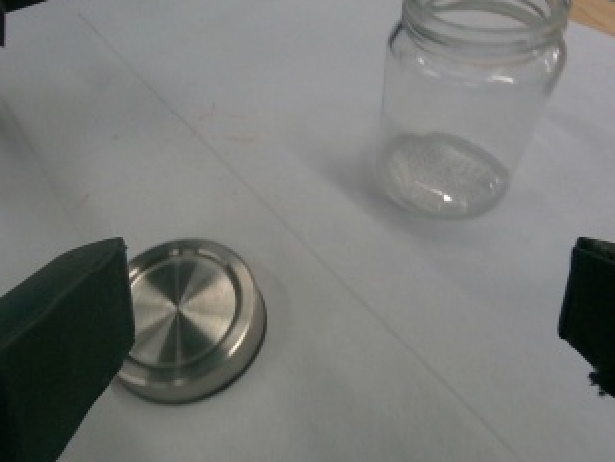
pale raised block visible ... No
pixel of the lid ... (190, 317)
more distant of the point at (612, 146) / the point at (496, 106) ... point at (612, 146)
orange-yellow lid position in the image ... Orange-yellow lid not visible
